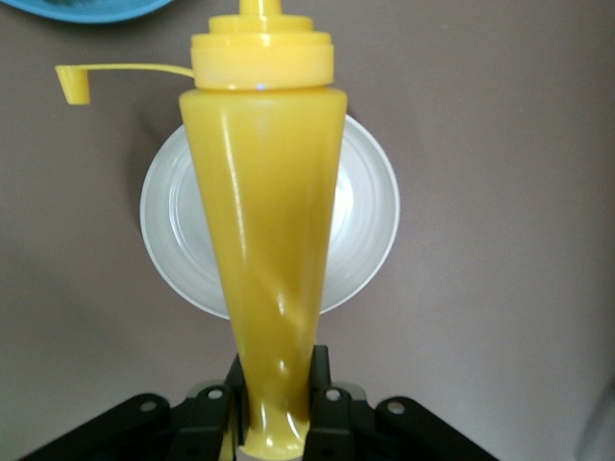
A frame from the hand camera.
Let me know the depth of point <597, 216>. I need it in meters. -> Roughly 0.388 meters.
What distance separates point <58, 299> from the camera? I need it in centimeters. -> Roughly 31.0 centimeters.
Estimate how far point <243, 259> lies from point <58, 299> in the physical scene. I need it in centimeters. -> 29.0 centimeters or so.
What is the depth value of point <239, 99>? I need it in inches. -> Looks like 3.3 inches.
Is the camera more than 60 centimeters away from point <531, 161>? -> no
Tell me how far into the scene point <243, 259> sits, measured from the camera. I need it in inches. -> Around 4.0 inches.
